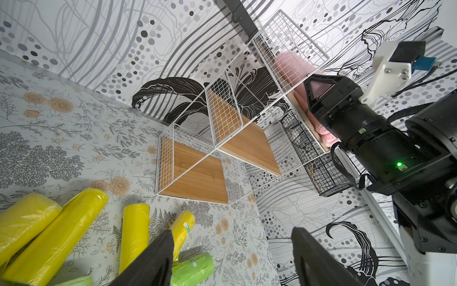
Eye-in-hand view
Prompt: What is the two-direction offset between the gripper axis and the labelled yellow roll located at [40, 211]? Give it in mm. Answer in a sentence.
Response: Aligning the claw with the labelled yellow roll located at [40, 211] in the gripper's own frame takes 294 millimeters left and 111 millimeters down.

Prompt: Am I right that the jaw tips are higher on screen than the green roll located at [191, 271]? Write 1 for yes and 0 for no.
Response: 1.

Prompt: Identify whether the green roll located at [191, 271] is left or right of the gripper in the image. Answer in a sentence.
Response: The green roll located at [191, 271] lies to the gripper's left.

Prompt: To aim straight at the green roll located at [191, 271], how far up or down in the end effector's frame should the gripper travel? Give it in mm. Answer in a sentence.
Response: To bring the jaws onto the green roll located at [191, 271] vertically in the wrist view, the gripper should travel 328 millimeters down.

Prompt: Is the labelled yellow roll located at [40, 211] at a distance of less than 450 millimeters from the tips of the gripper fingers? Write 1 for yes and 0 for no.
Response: 1

